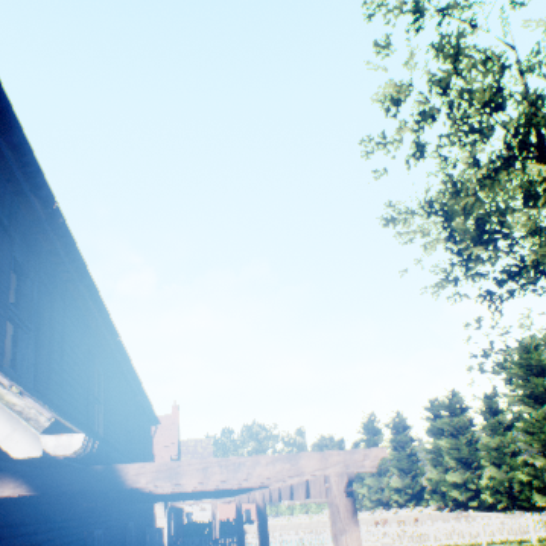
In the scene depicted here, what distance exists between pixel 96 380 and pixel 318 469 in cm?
888

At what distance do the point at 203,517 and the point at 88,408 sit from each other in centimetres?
5023

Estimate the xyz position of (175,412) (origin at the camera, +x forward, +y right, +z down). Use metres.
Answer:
(43.74, -9.27, 13.34)

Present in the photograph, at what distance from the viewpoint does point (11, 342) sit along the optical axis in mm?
10430

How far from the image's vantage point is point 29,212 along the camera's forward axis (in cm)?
635

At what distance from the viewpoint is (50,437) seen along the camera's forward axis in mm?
2742

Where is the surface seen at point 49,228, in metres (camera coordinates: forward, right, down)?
(6.91, -3.27, -0.61)

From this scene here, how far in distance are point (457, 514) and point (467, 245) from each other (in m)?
33.6

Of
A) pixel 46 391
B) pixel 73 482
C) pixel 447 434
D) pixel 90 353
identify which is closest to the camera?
pixel 73 482

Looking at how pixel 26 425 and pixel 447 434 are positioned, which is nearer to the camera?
pixel 26 425

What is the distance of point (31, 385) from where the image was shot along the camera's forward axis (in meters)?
5.89

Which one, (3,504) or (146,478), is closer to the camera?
(146,478)

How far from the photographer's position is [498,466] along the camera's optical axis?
41.8 m

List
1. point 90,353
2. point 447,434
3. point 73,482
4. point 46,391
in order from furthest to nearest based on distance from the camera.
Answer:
point 447,434, point 90,353, point 46,391, point 73,482

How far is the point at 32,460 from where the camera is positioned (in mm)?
2894

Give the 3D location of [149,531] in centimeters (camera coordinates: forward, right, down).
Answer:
(1737, -482, 1015)

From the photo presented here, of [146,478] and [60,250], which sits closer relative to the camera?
[146,478]

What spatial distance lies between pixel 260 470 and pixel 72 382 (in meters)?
5.91

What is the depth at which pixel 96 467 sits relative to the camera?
123 inches

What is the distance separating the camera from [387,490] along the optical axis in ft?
202

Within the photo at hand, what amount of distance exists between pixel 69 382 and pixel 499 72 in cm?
1686

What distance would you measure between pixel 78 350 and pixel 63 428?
6.13 m

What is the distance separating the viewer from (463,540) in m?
24.6
